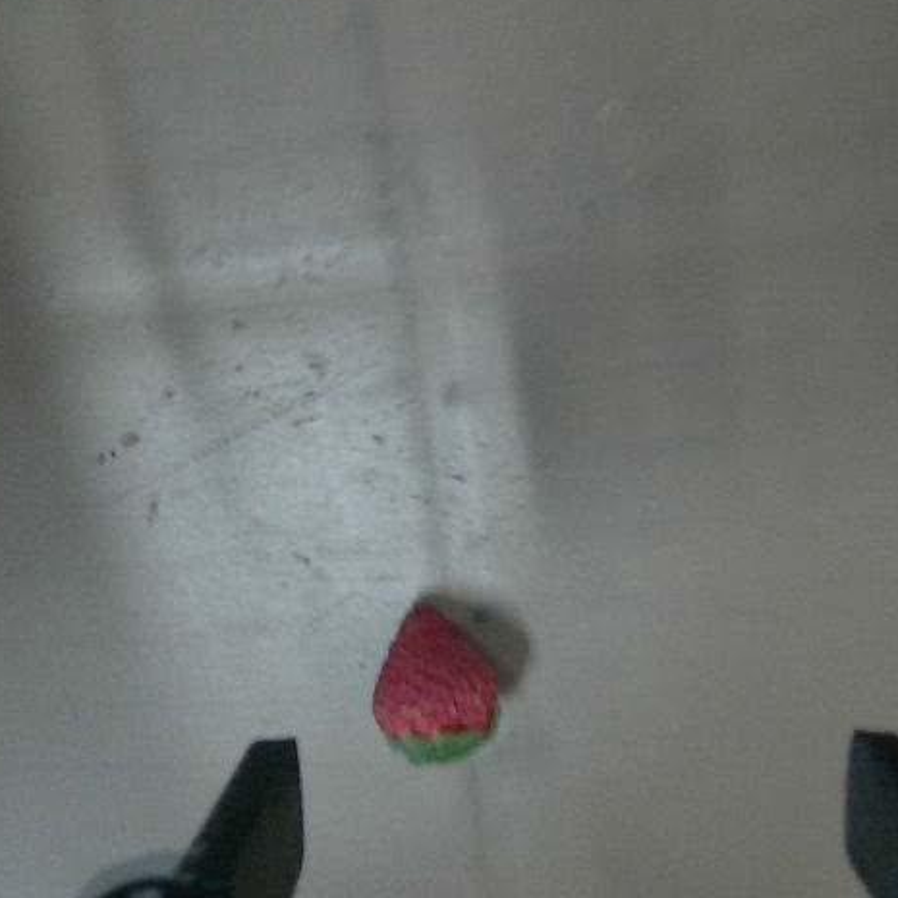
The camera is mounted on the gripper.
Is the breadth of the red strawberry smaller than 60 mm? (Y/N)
Y

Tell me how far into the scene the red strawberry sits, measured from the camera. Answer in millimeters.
210

